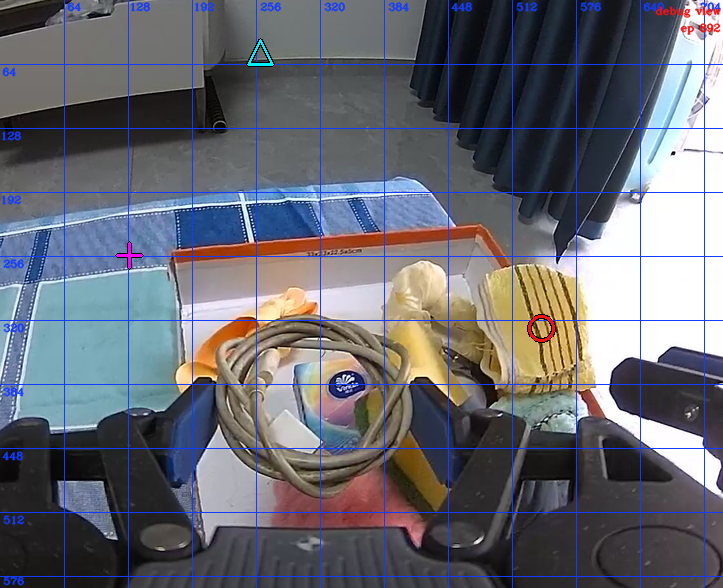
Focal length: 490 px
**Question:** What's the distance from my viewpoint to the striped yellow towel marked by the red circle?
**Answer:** approx. 26.1 cm

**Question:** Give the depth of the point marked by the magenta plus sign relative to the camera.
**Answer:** approx. 36.8 cm

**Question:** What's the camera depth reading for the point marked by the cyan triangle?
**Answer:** approx. 151.1 cm

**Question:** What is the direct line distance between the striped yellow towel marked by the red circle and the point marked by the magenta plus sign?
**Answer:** approx. 31.0 cm

